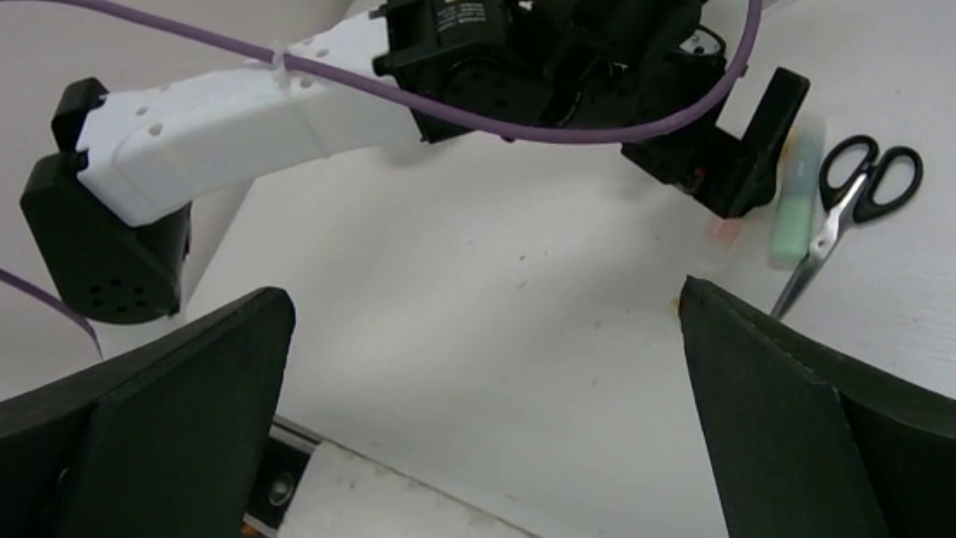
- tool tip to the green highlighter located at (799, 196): 15.5 in
